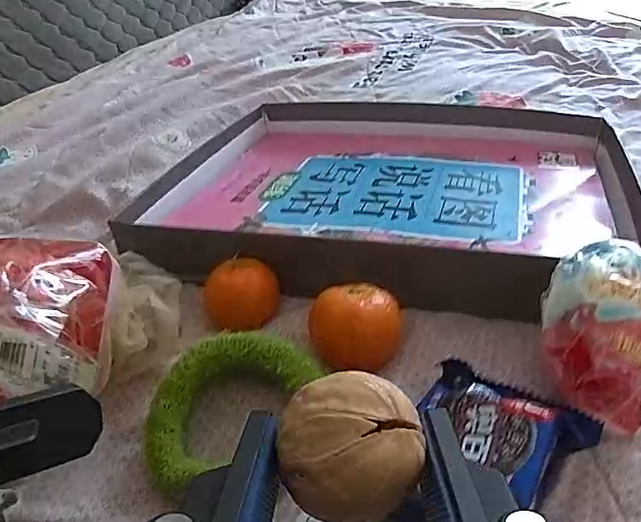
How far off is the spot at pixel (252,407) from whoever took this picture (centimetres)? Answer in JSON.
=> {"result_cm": 20.7}
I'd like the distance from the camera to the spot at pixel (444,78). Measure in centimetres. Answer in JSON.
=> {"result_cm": 57.2}
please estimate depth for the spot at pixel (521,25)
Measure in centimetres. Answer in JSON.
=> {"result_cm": 79.4}
